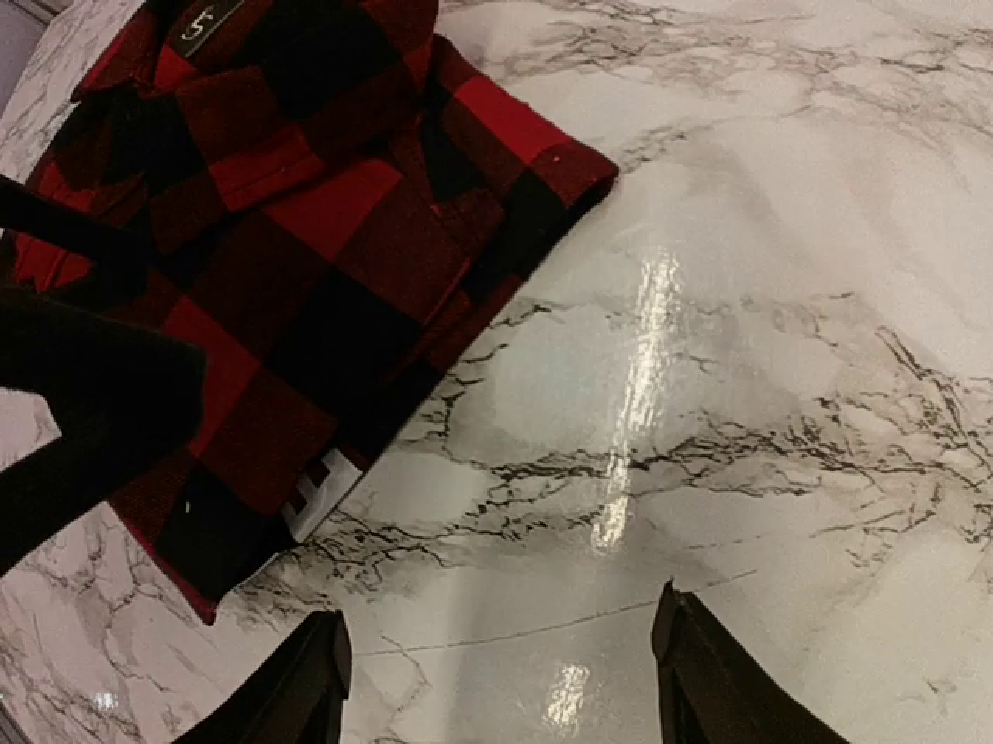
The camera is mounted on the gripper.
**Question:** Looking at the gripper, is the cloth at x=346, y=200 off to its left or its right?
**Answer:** Relative to my fingers, the cloth at x=346, y=200 is on my left.

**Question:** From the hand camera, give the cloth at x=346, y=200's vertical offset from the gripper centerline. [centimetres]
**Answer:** Viewed through the wrist-mounted camera, the cloth at x=346, y=200 is displaced vertically from the gripper's boresight by 6.5 centimeters up.

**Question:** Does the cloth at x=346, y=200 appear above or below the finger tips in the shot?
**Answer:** The cloth at x=346, y=200 appears above the finger tips in the shot.

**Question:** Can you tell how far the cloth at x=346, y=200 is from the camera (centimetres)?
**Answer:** The range from the camera to the cloth at x=346, y=200 is 16.0 centimeters.

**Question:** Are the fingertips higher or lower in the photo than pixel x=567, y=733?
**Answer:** The fingertips are higher in the photo.

